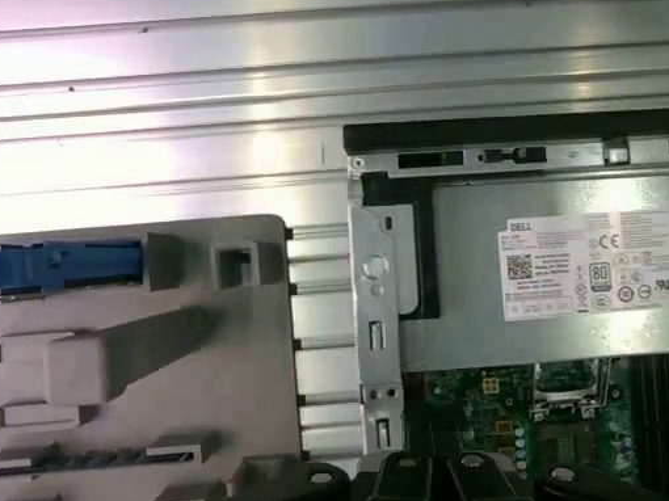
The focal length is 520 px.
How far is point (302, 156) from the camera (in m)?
0.38
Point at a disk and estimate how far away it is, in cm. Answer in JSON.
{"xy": [59, 265], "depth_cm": 24.5}
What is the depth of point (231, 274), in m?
0.34
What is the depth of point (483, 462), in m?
0.11
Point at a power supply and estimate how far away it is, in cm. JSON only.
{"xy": [558, 268], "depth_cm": 21.9}
